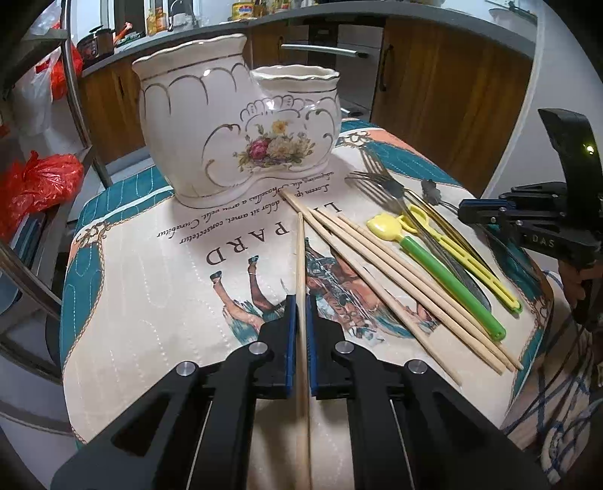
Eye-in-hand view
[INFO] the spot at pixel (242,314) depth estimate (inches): 5.0
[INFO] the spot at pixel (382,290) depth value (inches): 5.4
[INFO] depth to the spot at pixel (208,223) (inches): 6.7
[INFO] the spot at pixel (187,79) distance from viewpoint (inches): 3.9
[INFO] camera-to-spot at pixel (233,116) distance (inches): 5.1
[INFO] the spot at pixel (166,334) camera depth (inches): 4.5
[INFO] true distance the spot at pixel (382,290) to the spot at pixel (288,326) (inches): 2.8
